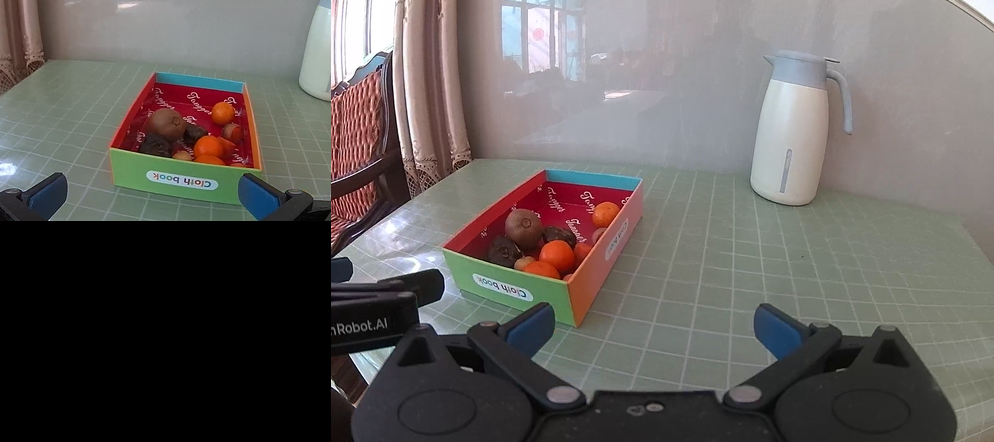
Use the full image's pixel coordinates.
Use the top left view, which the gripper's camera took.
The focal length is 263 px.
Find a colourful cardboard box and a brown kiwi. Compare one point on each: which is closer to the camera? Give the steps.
Colourful cardboard box: pixel (175, 179), depth ≈ 26.8 cm
Brown kiwi: pixel (166, 124), depth ≈ 33.3 cm
Depths: 26.8 < 33.3
Closer to the camera: colourful cardboard box
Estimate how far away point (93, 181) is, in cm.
30.3
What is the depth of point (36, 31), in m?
0.665
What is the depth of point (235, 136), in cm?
35.7
